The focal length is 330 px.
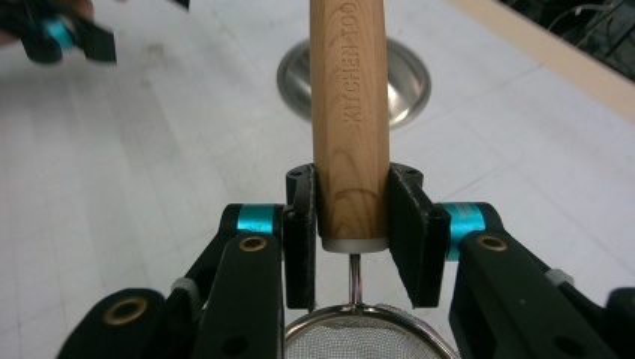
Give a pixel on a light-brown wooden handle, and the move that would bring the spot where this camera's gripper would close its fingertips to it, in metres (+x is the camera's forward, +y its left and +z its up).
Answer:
[349, 127], offset (-0.015, -0.001, 0.024)

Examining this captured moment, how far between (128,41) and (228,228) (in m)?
0.362

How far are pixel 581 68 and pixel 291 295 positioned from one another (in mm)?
408

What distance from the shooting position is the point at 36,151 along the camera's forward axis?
26.6cm

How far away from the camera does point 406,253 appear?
83 mm

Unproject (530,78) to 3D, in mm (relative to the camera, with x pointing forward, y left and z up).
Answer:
(322, -214, 102)

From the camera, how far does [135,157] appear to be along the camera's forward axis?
26.2 centimetres

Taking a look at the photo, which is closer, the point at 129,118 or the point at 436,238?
the point at 436,238

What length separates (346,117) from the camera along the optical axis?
98 mm

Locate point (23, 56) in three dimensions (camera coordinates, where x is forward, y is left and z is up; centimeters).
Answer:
(33.2, 30.1, 12.8)

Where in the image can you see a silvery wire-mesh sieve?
[360, 338]

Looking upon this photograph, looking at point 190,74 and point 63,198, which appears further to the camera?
point 190,74

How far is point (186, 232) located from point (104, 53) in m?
0.123

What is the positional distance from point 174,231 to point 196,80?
160 mm

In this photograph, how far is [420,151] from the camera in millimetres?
269

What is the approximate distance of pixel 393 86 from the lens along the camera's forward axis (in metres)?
0.302

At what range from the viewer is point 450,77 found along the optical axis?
32.1 centimetres

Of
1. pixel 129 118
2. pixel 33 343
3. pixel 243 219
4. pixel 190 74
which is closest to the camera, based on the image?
pixel 243 219

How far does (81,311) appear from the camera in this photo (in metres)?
0.198
